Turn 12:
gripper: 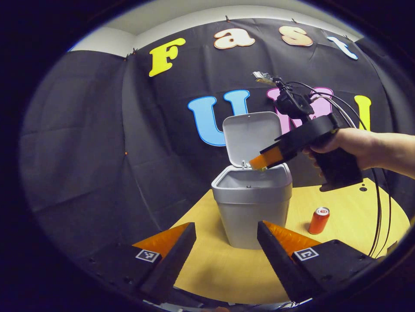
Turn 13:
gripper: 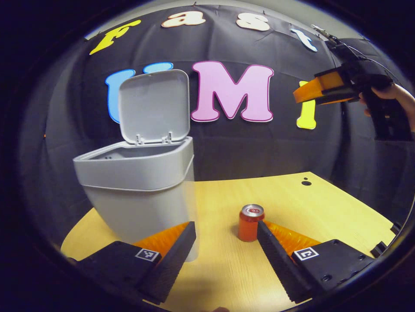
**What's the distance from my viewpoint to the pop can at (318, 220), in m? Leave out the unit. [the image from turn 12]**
0.306

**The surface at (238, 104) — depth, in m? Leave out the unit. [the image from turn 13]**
0.529

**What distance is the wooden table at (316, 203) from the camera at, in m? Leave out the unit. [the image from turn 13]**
0.399

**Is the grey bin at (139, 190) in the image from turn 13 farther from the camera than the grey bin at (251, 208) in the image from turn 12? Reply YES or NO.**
NO

